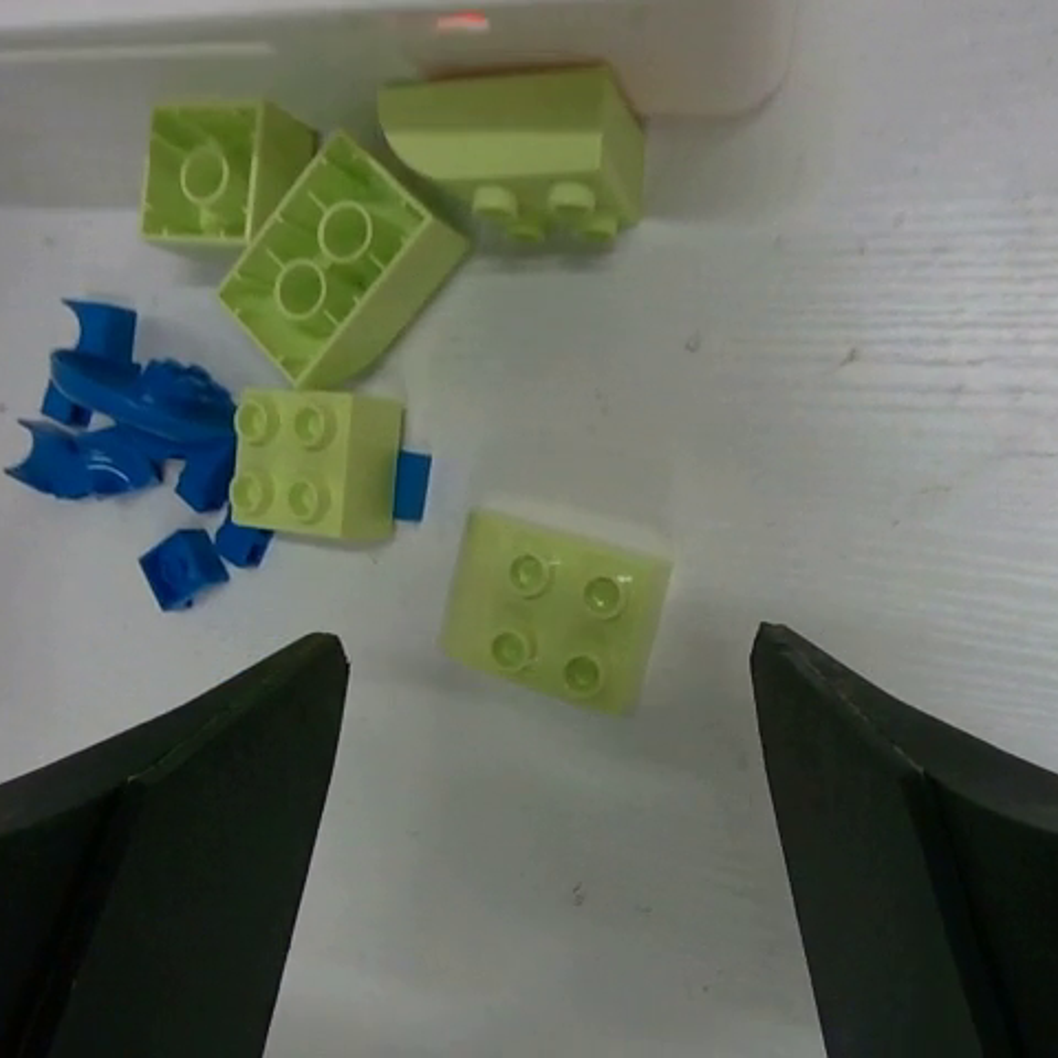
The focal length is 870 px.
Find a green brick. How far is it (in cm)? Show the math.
Location: (556, 611)
Endpoints: (453, 586), (653, 640)
Apparent span = √((653 − 453)² + (640 − 586)²) = 207 px
Physical span ≈ 4.5 cm
Distance from the camera = focal length × physical span ÷ apparent span = 870 × 4.5 ÷ 207 = 18.9 cm
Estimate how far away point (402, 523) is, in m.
0.208
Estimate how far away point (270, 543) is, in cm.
21.9
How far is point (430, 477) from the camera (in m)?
0.206
